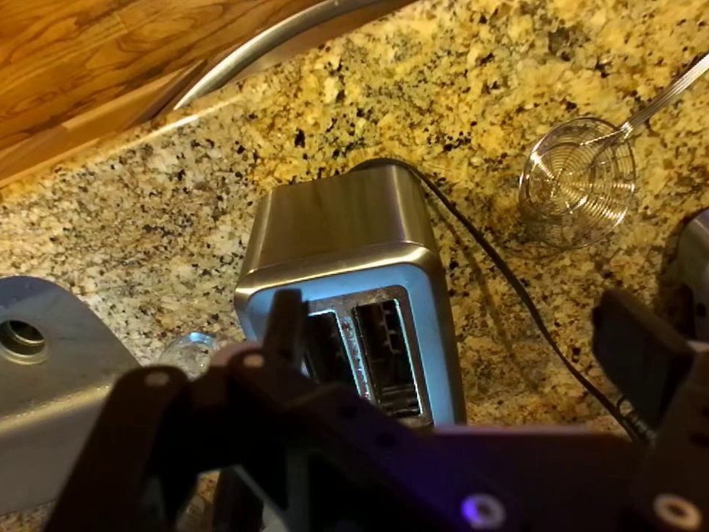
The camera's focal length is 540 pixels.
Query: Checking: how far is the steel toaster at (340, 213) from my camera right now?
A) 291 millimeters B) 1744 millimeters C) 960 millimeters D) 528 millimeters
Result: D) 528 millimeters
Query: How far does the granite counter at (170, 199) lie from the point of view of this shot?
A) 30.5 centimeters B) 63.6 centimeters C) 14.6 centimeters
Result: B) 63.6 centimeters
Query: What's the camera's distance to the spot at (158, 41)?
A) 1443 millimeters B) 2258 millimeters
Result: A) 1443 millimeters
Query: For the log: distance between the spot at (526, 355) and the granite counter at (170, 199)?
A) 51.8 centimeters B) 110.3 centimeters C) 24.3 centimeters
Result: A) 51.8 centimeters
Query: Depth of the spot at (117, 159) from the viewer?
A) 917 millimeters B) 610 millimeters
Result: B) 610 millimeters
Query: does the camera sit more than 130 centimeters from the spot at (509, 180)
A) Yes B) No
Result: B) No
